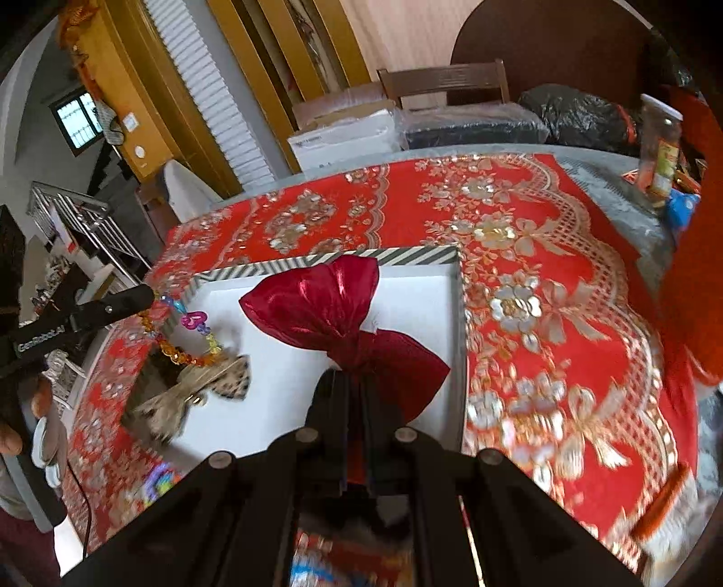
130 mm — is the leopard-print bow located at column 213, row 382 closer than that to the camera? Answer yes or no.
No
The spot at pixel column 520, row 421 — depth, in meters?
Around 0.149 m
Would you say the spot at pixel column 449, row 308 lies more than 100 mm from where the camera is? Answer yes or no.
Yes
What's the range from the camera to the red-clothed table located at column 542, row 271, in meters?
Around 0.213 m
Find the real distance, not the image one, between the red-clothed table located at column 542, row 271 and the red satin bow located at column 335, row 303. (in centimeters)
Around 21.2 cm
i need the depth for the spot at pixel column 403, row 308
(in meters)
Around 0.237 m
